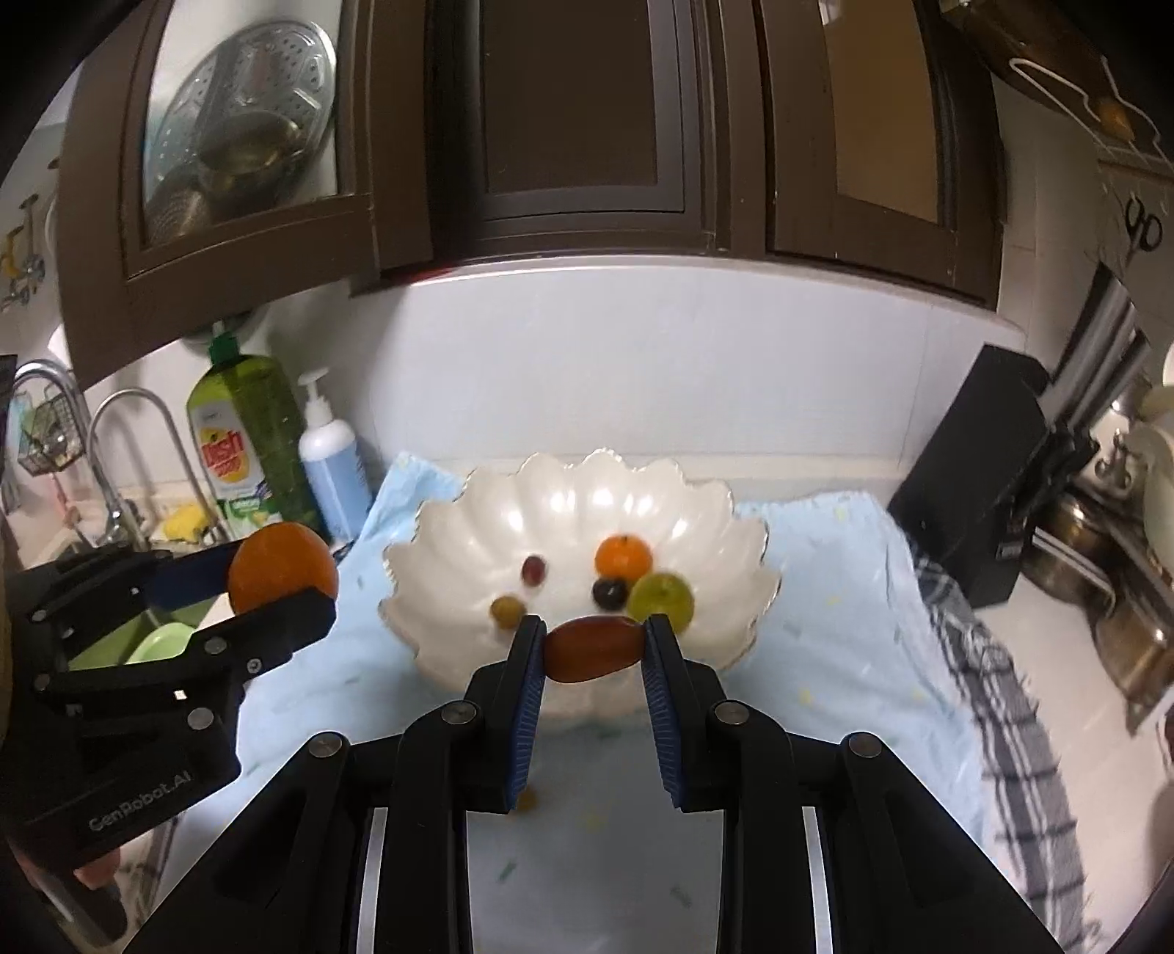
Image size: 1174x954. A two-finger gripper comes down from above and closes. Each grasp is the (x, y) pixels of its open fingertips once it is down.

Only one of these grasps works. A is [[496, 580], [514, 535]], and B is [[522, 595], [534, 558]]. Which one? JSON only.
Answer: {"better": "B", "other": "misses"}

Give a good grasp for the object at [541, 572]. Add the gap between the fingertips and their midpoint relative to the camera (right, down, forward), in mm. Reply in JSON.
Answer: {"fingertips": [[504, 573], [564, 578]], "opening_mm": 53, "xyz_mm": [-50, 61, 379]}

